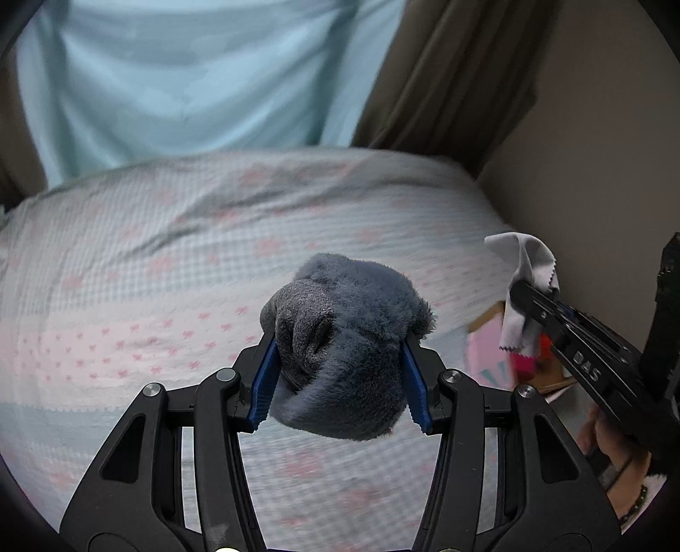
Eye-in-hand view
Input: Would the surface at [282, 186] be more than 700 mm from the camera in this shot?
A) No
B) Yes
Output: A)
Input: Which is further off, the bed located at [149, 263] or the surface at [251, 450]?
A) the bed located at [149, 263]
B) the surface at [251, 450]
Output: A)
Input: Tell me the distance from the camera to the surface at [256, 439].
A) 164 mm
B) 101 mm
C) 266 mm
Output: C)
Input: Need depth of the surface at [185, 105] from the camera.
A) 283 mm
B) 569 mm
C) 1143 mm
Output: B)
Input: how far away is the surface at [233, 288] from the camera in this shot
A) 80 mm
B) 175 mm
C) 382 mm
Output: C)
